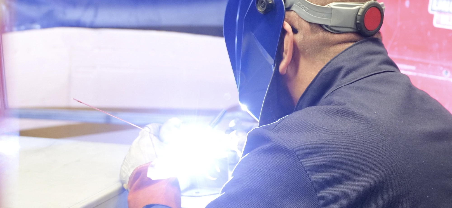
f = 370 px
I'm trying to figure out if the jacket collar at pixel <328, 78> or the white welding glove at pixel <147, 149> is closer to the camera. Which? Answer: Closer: the jacket collar
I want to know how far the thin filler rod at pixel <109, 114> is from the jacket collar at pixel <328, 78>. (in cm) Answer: Approximately 37.9 cm.
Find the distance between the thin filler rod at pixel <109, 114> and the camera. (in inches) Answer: Around 24.8 in.
